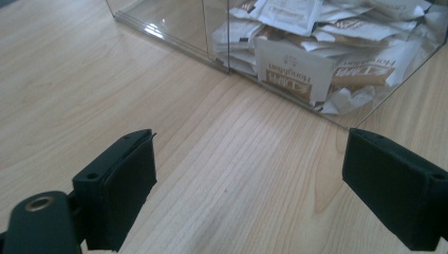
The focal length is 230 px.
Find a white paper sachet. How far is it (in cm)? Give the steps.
Pixel: (294, 70)
Endpoints: (256, 57), (328, 83)
Size in the image = sqrt((328 - 256)**2 + (83 - 57)**2) = 77 px
Actual size ~ 6.5 cm
Distance = focal length * actual size / size in the image = 230 * 6.5 / 77 = 19.4 cm
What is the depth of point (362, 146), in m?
0.09
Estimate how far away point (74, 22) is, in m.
0.30
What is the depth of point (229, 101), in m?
0.23
